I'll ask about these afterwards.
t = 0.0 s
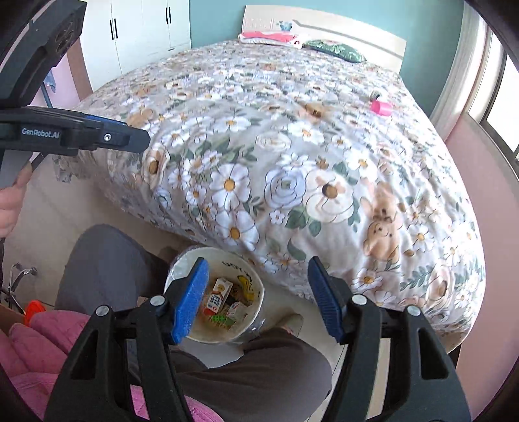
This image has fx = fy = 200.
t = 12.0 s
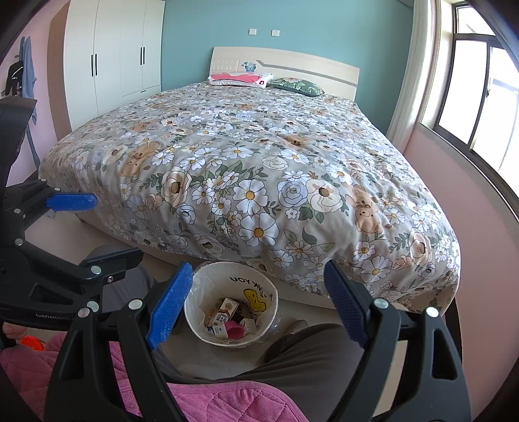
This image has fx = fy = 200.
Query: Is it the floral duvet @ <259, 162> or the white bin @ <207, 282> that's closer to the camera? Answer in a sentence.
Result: Out of the floral duvet @ <259, 162> and the white bin @ <207, 282>, closest to the camera is the floral duvet.
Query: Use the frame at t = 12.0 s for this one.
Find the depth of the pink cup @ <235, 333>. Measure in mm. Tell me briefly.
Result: The camera is separated from the pink cup @ <235, 333> by 587mm.
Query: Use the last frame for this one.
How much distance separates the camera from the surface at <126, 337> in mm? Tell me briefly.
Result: The surface at <126, 337> lies at roughly 54mm from the camera.
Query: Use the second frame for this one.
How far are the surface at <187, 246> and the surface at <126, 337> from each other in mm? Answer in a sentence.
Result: The segment joining the surface at <187, 246> and the surface at <126, 337> has a length of 482mm.
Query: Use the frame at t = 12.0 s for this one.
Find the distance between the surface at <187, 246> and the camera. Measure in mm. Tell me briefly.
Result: The camera is separated from the surface at <187, 246> by 513mm.
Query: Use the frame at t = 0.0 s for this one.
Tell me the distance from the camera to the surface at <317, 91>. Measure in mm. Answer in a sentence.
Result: Relative to the camera, the surface at <317, 91> sits at a depth of 576mm.
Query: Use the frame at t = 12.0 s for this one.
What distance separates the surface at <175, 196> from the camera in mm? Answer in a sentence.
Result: The z-distance from the camera to the surface at <175, 196> is 426mm.
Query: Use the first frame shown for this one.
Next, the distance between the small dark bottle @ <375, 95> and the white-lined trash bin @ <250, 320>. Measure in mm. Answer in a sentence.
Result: The white-lined trash bin @ <250, 320> lies at a distance from the small dark bottle @ <375, 95> of about 872mm.
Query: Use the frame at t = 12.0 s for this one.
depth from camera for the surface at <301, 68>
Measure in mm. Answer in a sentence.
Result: From where the picture was taken, the surface at <301, 68> is about 1788mm away.
